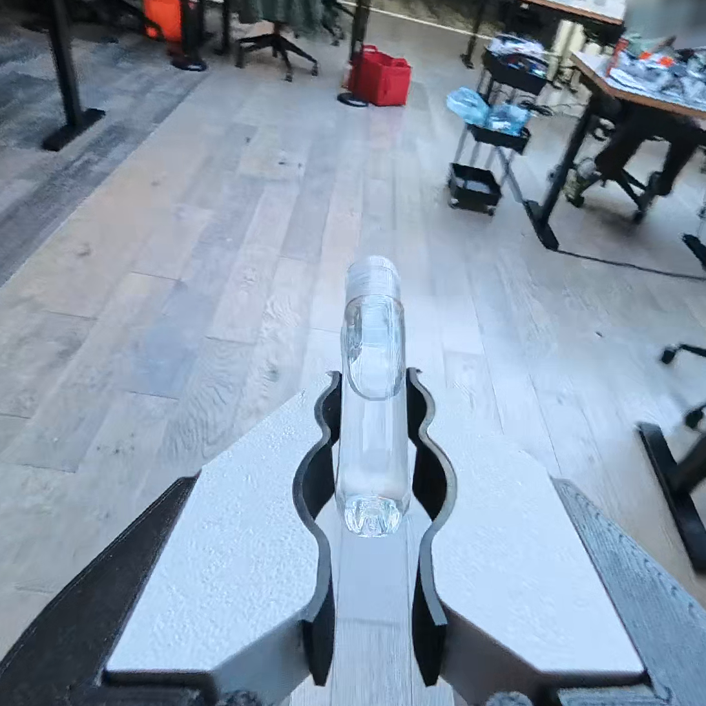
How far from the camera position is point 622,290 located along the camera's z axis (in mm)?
2589

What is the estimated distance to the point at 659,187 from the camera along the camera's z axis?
3285mm

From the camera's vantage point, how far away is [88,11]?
4.558 m

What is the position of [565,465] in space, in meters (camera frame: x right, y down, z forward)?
(0.676, 0.367, 1.564)

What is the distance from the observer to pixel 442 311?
84.87 inches

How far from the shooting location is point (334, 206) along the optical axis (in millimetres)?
2747

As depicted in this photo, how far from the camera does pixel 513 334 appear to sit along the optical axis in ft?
6.904

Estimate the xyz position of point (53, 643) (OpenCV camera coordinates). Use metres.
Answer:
(-0.038, 0.037, 0.063)

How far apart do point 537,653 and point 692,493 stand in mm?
1885

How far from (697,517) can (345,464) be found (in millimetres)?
1728

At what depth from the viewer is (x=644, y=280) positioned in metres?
2.736

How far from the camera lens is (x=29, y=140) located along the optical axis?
2.716 meters

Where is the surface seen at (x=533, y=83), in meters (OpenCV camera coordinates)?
(0.877, -1.237, 2.637)

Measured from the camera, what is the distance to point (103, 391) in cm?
150.0
